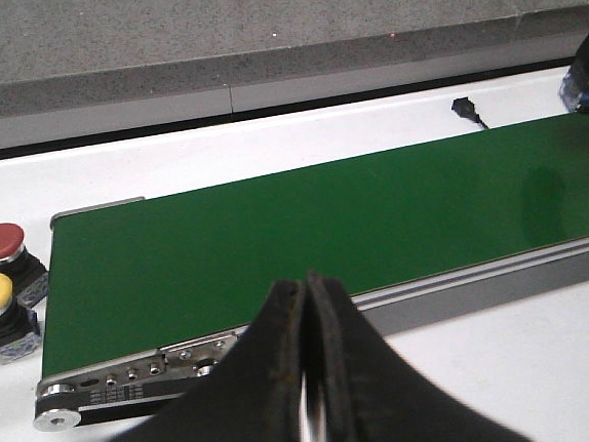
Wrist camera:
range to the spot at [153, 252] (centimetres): 41.3
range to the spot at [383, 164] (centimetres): 48.0
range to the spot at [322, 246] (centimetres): 41.4
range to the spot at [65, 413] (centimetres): 32.8
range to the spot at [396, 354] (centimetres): 8.2
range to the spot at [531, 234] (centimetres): 41.9
